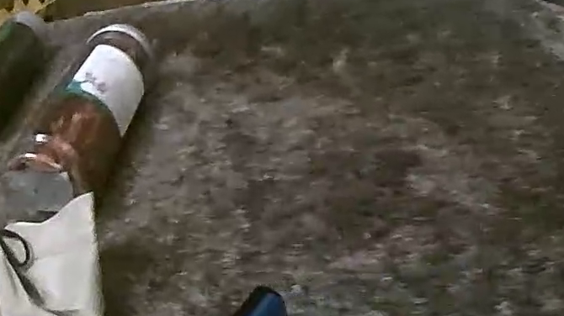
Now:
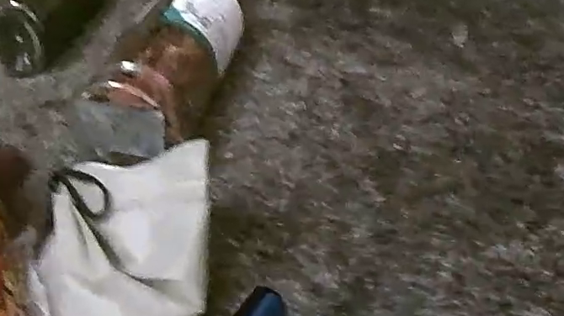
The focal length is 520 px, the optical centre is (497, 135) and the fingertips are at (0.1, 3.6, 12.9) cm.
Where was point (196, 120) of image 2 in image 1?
[105, 175]
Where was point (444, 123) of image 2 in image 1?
[308, 148]
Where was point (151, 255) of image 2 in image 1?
[63, 291]
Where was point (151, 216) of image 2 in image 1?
[60, 260]
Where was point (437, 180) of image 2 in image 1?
[296, 202]
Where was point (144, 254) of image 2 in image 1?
[59, 292]
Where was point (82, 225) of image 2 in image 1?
[12, 273]
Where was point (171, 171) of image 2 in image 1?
[72, 221]
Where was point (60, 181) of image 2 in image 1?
out of view
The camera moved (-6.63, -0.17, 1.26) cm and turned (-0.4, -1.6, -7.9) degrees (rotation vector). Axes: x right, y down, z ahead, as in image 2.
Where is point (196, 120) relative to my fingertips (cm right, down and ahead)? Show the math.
Match in image 1: (105, 175)
Lens distortion: too large to triangulate
Estimated depth ≈ 21.1 cm
Right of the camera ≈ -13.9 cm
Down from the camera ≈ -0.7 cm
From the fingertips = (right, down, depth) - fingertips = (-13.9, -0.7, 21.1) - (0.1, 3.6, 12.9) = (-14.0, -4.3, 8.2) cm
If I closed now, would that point be between the fingertips? no
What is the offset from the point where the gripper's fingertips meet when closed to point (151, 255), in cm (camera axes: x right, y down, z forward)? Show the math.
Match in image 1: (63, 291)
Lens distortion: too large to triangulate
Estimated depth ≈ 14.1 cm
Right of the camera ≈ -11.4 cm
Down from the camera ≈ 4.0 cm
From the fingertips = (right, down, depth) - fingertips = (-11.4, 4.0, 14.1) - (0.1, 3.6, 12.9) = (-11.5, 0.4, 1.2) cm
If I closed now, would that point be between the fingertips? no
